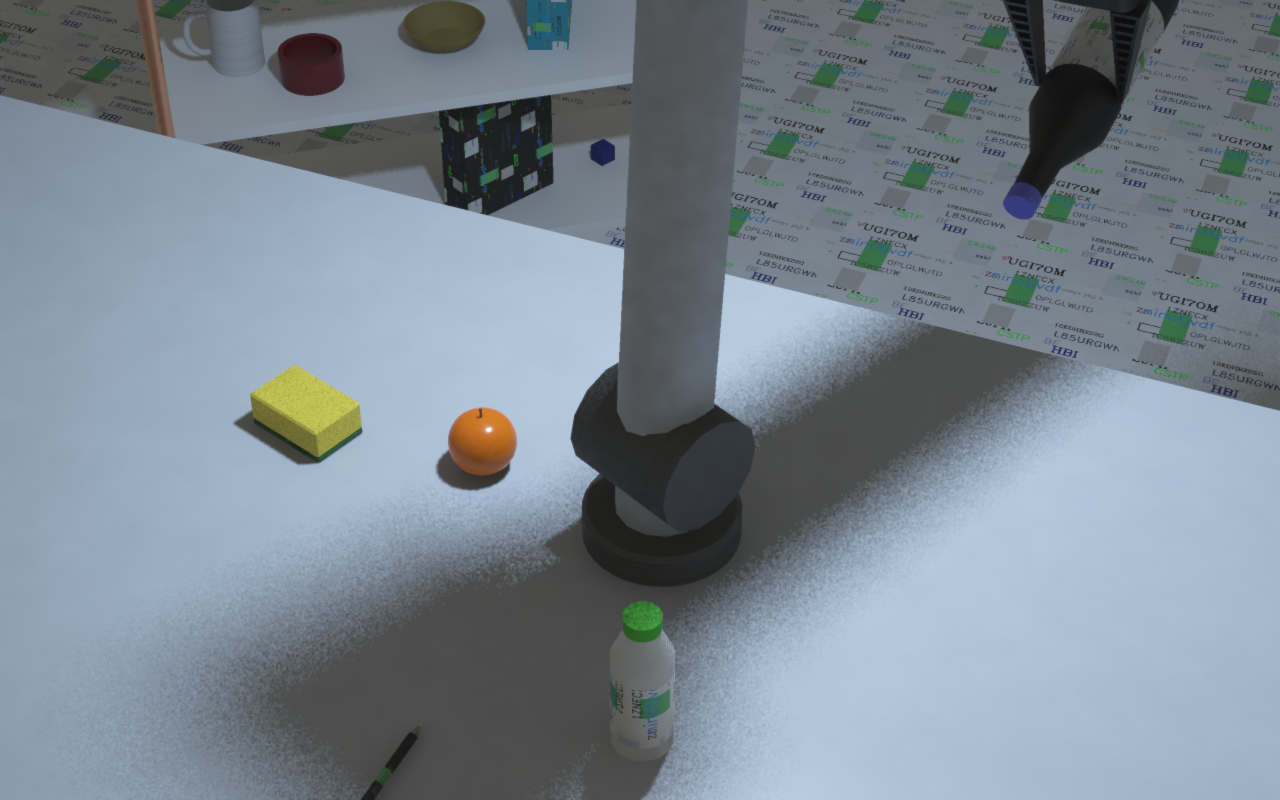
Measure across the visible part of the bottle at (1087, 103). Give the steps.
True size ≈ 7.3 cm
Endpoints: (1044, 79), (1115, 119)
Size in the image = sqrt((1115 - 1044)^2 + (119 - 79)^2) = 81 px
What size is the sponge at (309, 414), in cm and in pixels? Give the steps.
True size ≈ 9.6 cm
Endpoints: (262, 385), (350, 440)
Size in the image = sqrt((350 - 262)^2 + (440 - 385)^2) = 104 px
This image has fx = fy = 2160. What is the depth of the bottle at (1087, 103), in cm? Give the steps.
Depth = focal length * true size / size in the image = 2160 * 7.3 / 81 = 194.7 cm
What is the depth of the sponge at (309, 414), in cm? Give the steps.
Depth = focal length * true size / size in the image = 2160 * 9.6 / 104 = 199.4 cm
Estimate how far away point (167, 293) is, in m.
2.126
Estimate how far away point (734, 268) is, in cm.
319.5
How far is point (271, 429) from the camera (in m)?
1.962
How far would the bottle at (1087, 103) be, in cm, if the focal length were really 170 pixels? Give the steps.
Depth = focal length * true size / size in the image = 170 * 7.3 / 81 = 15.3 cm
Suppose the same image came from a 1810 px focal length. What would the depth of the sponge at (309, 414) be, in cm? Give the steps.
Depth = focal length * true size / size in the image = 1810 * 9.6 / 104 = 167.1 cm
